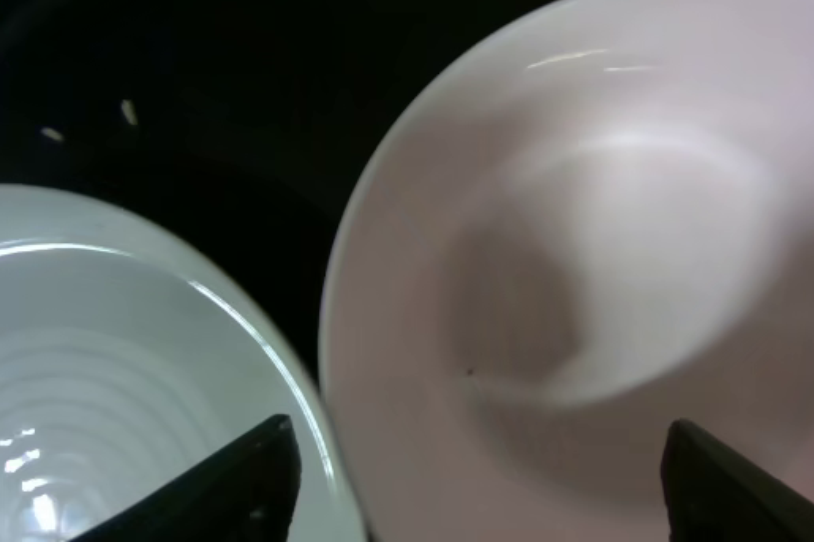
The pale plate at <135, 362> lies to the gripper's left.
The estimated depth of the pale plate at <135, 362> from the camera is 5.4in.
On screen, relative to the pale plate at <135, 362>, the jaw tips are lower.
